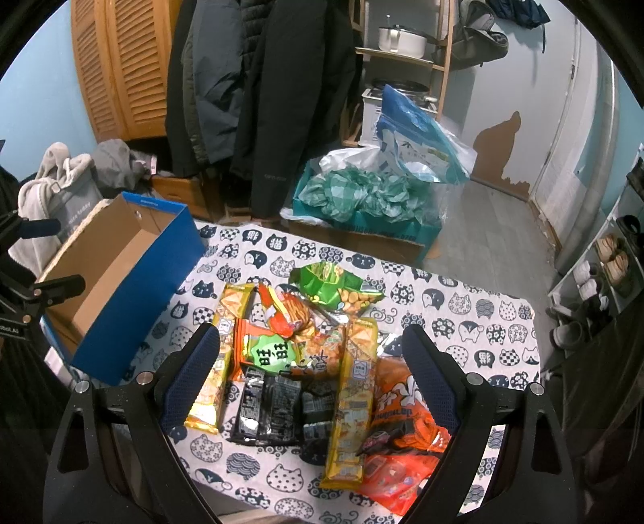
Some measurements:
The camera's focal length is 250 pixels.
Input: What's the spatial distance between the spot at (300, 373) and the green bag at (334, 288) in centimeters? Round it.
Output: 12 centimeters
Input: how far between the spot at (271, 277) and the black packet at (269, 407)
Answer in centimeters. Round it.
Output: 21 centimeters
Input: Looking at this photo, is the green bag at (334, 288) farther from the camera than the black packet at (269, 407)? (Y/N)
Output: Y
Input: How far off is the spot at (271, 277) from whoever took this picture in centimeters? Round it.
Output: 41 centimeters
Input: If I'm looking through this camera, how far away is the spot at (300, 373) in centimeters? Round it.
Output: 28 centimeters
Input: The spot at (413, 298) further away than the spot at (111, 358)? (Y/N)
Output: Y
